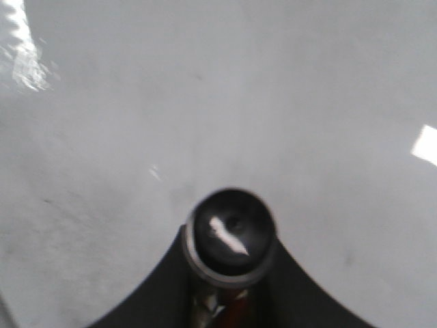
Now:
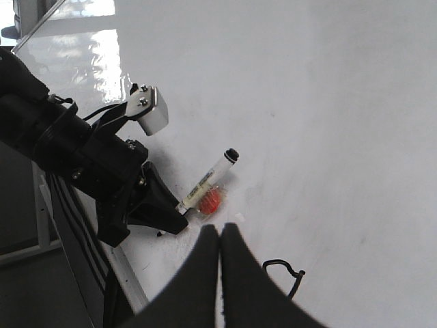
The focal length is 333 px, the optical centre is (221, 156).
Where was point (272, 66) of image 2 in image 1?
[196, 9]
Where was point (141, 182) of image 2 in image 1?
moved
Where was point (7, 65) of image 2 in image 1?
moved
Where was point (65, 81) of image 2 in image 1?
out of view
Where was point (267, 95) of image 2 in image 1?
[192, 50]
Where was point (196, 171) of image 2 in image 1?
[96, 169]
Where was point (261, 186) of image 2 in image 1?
[193, 184]
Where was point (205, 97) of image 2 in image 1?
[105, 60]
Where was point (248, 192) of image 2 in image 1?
[174, 195]
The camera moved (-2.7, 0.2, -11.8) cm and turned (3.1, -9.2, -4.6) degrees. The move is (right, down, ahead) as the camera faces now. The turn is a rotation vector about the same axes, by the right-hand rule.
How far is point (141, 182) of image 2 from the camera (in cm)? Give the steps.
Same point in image 1: it moved, so can't triangulate
Depth by eye ~ 33.8 cm
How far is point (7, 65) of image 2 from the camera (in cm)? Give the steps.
Same point in image 1: it moved, so can't triangulate
Depth by eye ~ 26.0 cm
